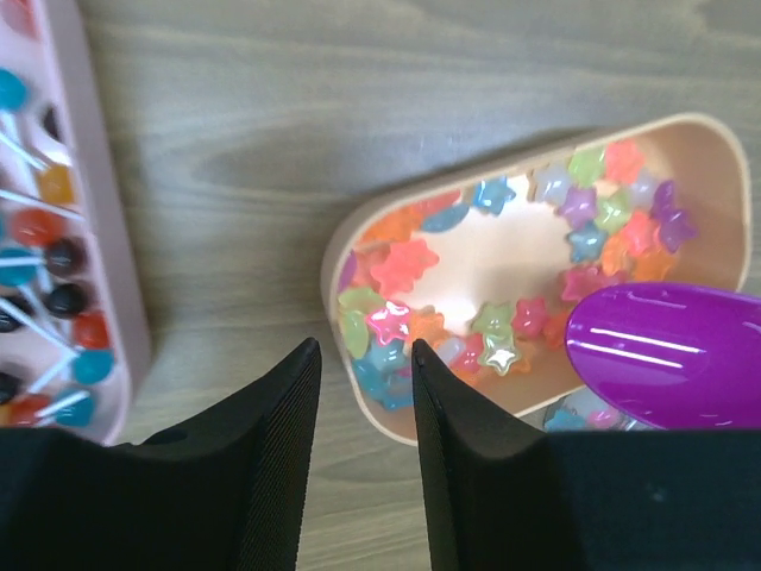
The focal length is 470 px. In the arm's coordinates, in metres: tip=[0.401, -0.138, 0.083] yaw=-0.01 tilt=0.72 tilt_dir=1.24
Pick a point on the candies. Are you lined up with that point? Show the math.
Candies: pixel (402, 264)
Spot straight below the gripper: (341, 318)
Gap right in the picture ≈ 0.029 m
Gap up in the picture ≈ 0.019 m
Picture right, in the arm's axes = (cos(yaw), sin(yaw)) = (cos(-0.01), sin(-0.01)) = (1.000, -0.010)
Picture up, in the arm's axes = (-sin(yaw), cos(yaw)) = (0.010, 1.000)
Move = gap right × picture right + gap up × picture up = 0.029 × (1.000, -0.010) + 0.019 × (0.010, 1.000) = (0.029, 0.019) m
Target = tip + move = (0.401, -0.138) + (0.029, 0.019) = (0.430, -0.119) m
Length of the move = √(0.029² + 0.019²) = 0.035 m
Lined up (within 0.02 m)? 0.035 ≥ 0.02, so no
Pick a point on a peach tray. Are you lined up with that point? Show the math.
Peach tray: pixel (719, 179)
Spot straight below the gripper: (341, 318)
Gap right in the picture ≈ 0.168 m
Gap up in the picture ≈ 0.056 m
Picture right, in the arm's axes = (cos(yaw), sin(yaw)) = (cos(-0.01), sin(-0.01)) = (1.000, -0.010)
Picture up, in the arm's axes = (-sin(yaw), cos(yaw)) = (0.010, 1.000)
Move = gap right × picture right + gap up × picture up = 0.168 × (1.000, -0.010) + 0.056 × (0.010, 1.000) = (0.169, 0.054) m
Target = tip + move = (0.401, -0.138) + (0.169, 0.054) = (0.570, -0.084) m
Length of the move = √(0.169² + 0.054²) = 0.177 m
Lined up (within 0.02 m)? 0.177 ≥ 0.02, so no
